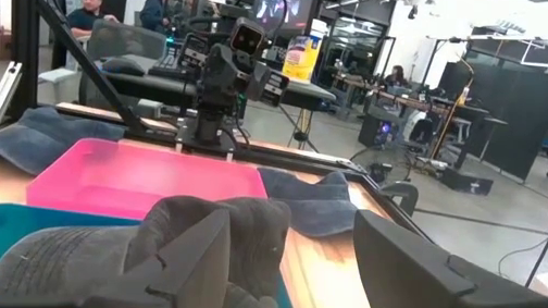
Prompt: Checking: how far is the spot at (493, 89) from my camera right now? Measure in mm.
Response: Roughly 4365 mm.

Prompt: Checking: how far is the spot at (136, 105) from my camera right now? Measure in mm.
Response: Roughly 1013 mm.

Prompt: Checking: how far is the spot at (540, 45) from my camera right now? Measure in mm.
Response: Roughly 4318 mm.

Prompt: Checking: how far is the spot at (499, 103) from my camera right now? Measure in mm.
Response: Roughly 4325 mm.

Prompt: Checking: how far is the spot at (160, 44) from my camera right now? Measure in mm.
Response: Roughly 2008 mm.

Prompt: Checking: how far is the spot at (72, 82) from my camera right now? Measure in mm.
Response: Roughly 1957 mm.

